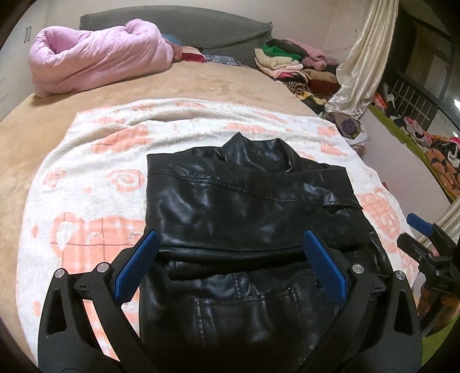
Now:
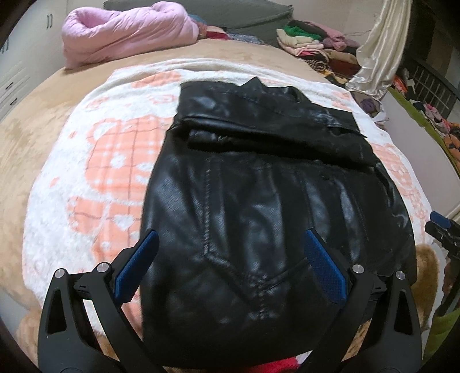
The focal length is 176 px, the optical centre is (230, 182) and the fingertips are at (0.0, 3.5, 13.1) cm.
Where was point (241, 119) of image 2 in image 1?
[227, 229]
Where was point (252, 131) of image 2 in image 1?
[243, 257]
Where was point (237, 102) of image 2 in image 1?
[221, 198]
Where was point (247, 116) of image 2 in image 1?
[235, 221]
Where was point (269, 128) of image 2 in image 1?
[261, 235]
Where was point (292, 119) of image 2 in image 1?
[285, 207]
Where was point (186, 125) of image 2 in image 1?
[162, 256]
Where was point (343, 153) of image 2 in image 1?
[340, 244]
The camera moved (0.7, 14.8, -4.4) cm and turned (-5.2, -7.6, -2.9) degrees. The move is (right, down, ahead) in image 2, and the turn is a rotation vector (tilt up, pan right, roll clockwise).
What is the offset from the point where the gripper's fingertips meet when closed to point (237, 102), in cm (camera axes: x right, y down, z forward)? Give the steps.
Same point in image 1: (221, 198)
Lens distortion: too large to triangulate
Depth by eye: about 30.2 cm
Right of the camera: about 1.3 cm
Down from the camera: about -14.9 cm
Offset = (right, down, depth) - fingertips = (1.3, -14.9, 30.2) - (0.0, 3.5, 13.1) = (1.3, -18.4, 17.1) cm
Between the fingers? no
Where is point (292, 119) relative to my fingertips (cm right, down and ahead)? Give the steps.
Same point in image 1: (285, 207)
Lens distortion: too large to triangulate
Depth by eye: about 30.7 cm
Right of the camera: about 11.8 cm
Down from the camera: about -12.1 cm
Offset = (right, down, depth) - fingertips = (11.8, -12.1, 30.7) - (0.0, 3.5, 13.1) = (11.8, -15.6, 17.6) cm
Between the fingers? no
